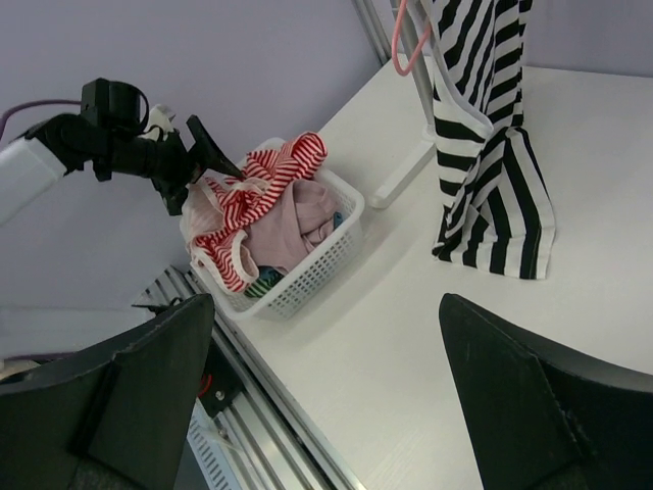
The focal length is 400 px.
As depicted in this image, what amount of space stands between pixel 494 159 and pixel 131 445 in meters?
0.634

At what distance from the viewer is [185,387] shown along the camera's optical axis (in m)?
0.120

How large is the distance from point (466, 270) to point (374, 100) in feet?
1.676

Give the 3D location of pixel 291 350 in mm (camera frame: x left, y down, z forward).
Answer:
(61, 157, 621)

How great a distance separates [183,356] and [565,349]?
0.102 m

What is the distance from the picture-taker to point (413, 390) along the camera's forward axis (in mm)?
500

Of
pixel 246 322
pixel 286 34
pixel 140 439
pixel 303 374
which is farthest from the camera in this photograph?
pixel 286 34

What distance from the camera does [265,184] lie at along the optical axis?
0.674 metres

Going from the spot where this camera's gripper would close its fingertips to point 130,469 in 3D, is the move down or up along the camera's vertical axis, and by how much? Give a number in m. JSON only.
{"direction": "down", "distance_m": 0.029}

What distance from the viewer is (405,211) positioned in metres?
0.672

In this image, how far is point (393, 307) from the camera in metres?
0.580

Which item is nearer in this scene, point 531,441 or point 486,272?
point 531,441

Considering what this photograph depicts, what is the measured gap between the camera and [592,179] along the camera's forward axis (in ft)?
1.792

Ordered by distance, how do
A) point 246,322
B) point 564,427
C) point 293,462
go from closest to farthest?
point 564,427 < point 293,462 < point 246,322

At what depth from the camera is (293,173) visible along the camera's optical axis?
0.654m

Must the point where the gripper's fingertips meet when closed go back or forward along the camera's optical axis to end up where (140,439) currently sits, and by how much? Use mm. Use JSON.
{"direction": "back", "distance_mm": 57}

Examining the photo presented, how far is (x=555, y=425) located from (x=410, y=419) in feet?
1.463

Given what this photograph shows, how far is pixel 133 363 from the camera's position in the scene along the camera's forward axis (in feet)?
0.291

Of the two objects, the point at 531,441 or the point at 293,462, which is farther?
the point at 293,462

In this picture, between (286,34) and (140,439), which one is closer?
(140,439)

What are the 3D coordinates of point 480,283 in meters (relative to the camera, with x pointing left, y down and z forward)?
(-0.202, 0.046, 0.538)

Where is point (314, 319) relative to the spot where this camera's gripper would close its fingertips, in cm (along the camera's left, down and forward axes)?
(2.3, 9.1, 48.5)

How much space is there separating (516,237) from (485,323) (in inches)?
19.15

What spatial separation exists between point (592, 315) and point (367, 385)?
28.2 centimetres

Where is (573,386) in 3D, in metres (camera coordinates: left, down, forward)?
(-0.042, 0.024, 0.069)

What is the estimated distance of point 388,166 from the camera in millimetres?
756

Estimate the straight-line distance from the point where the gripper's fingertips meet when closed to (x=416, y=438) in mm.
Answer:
390
